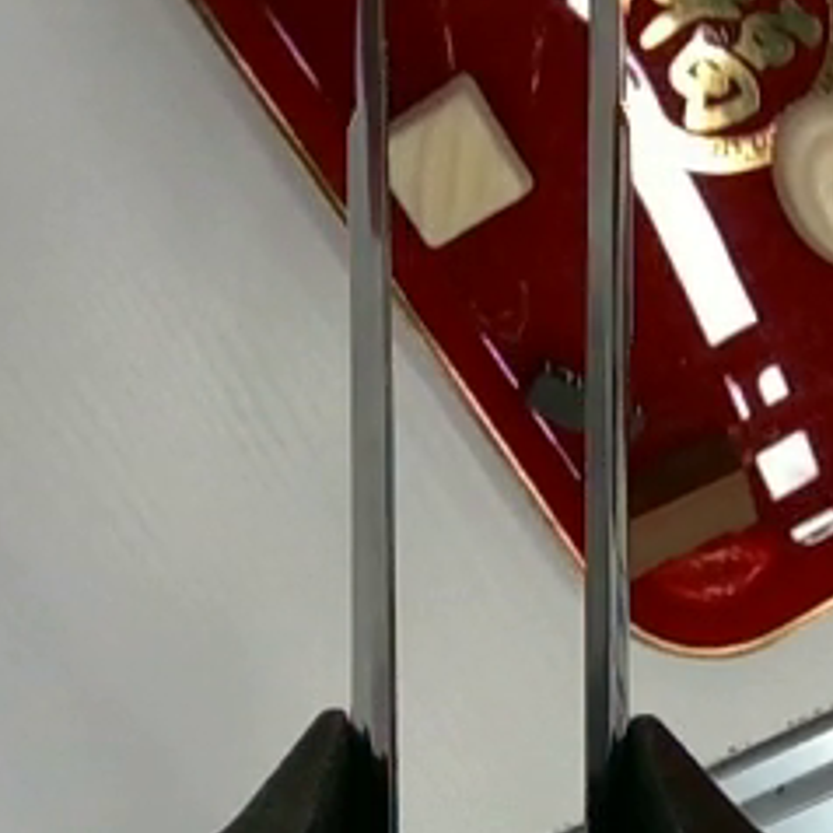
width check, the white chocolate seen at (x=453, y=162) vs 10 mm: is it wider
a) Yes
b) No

a)

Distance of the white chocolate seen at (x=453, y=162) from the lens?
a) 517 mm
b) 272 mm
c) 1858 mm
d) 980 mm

b)

